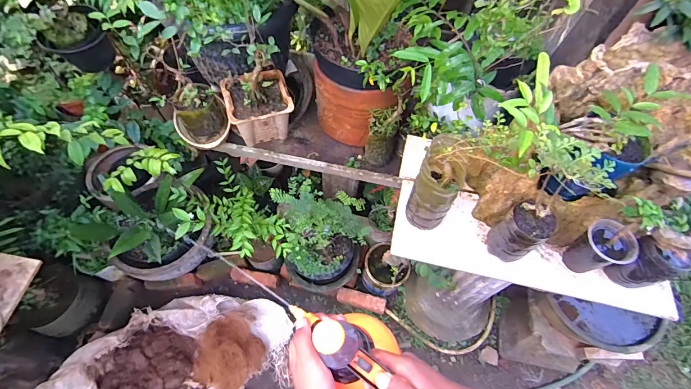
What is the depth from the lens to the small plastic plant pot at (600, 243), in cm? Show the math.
Edge pixels: (561, 255), (637, 241)
Real size across the view ≈ 15.8 cm
Apparent size = √((637 - 561)² + (255 - 241)²) = 77 px
Focal length ≈ 340 px
Distance = focal length × real size / apparent size = 340 × 15.8 / 77 = 69.8 cm
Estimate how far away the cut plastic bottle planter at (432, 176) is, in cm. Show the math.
Edge pixels: (458, 137), (419, 228)
Real size across the view ≈ 19.9 cm
Apparent size = √((458 - 419)² + (228 - 137)²) = 99 px
Distance = focal length × real size / apparent size = 340 × 19.9 / 99 = 68.3 cm
